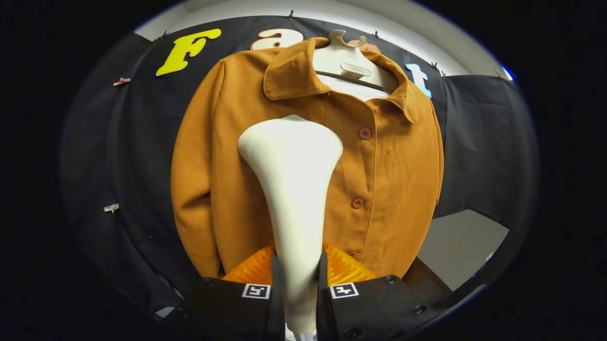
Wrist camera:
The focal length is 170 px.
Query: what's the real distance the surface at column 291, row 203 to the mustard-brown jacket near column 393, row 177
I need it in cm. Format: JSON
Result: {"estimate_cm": 16.5}
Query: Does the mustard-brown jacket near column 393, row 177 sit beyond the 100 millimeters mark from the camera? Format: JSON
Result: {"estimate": true}
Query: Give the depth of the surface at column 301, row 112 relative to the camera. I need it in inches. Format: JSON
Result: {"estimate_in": 7.0}
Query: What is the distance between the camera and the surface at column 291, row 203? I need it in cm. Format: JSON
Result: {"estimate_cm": 11.1}
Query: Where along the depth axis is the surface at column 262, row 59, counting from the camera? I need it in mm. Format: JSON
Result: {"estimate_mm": 168}
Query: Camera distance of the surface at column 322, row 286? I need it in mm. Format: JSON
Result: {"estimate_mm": 70}
